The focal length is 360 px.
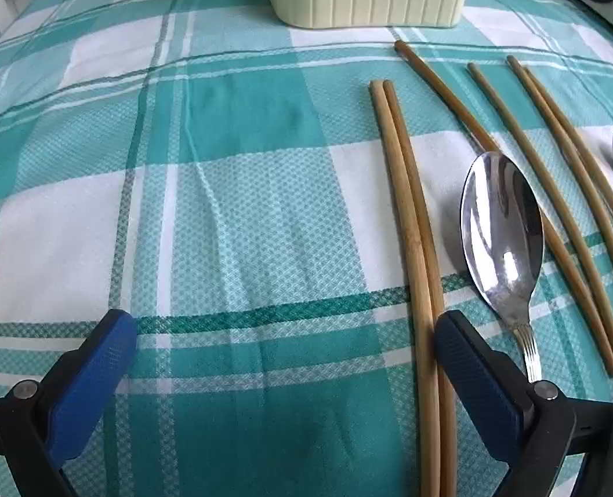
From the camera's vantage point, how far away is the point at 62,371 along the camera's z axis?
0.07 metres

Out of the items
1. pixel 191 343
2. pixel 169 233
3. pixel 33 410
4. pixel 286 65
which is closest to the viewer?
pixel 33 410

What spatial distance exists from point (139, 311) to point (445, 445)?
11.6 cm

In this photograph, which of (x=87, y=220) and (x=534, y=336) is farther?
(x=87, y=220)

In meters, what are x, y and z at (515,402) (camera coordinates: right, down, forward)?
(0.048, 0.036, 0.066)

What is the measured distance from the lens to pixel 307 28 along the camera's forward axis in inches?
8.73

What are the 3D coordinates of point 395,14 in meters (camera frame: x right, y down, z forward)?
(0.070, -0.171, 0.219)

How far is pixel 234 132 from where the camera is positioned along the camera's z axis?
16.7cm

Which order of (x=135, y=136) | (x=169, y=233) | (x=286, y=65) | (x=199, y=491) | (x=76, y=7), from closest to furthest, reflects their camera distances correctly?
(x=199, y=491)
(x=169, y=233)
(x=135, y=136)
(x=286, y=65)
(x=76, y=7)

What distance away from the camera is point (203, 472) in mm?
95

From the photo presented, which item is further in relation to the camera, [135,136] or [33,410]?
[135,136]

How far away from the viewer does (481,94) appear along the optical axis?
191 mm

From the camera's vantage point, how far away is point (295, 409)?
0.11 meters

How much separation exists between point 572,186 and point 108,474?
0.25 meters

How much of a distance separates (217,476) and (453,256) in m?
0.12

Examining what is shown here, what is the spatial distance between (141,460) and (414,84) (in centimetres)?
22.6

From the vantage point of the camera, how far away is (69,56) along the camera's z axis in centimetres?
21.2

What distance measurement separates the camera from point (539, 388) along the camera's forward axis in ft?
0.23

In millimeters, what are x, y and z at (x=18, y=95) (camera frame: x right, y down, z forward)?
(-220, -111, 189)

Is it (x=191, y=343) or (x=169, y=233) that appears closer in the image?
(x=191, y=343)

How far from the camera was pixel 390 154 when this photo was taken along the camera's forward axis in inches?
6.22

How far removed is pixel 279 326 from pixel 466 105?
0.16 metres

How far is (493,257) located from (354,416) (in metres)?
0.07
